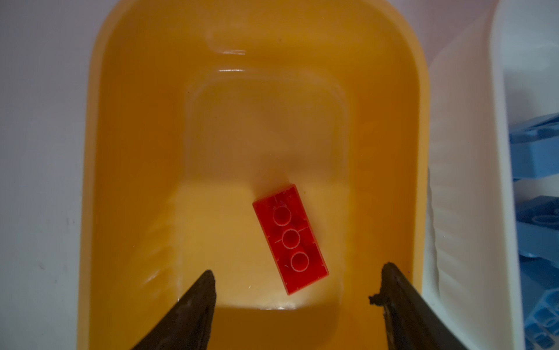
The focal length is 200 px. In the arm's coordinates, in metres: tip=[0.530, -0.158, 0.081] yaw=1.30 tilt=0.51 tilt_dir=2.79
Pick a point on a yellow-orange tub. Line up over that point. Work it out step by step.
Yellow-orange tub: at (106, 151)
Spot straight below the gripper: (276, 255)
Gap right in the image ≈ -0.083 m
Gap up in the image ≈ 0.060 m
Image right, in the arm's axes = (cos(yaw), sin(yaw)) = (cos(1.30), sin(1.30)) = (0.267, 0.964)
Image up, in the arm's axes = (-sin(yaw), cos(yaw)) = (-0.964, 0.267)
Move = gap right · image right + gap up · image up = -0.083 · (0.267, 0.964) + 0.060 · (-0.964, 0.267) = (-0.080, -0.064) m
Target = tip + move = (0.530, -0.158) + (-0.080, -0.064) = (0.450, -0.222) m
Distance to move = √((-0.080)² + (-0.064)²) = 0.102 m
Already lined up (within 0.02 m)? 0.102 ≥ 0.02, so no
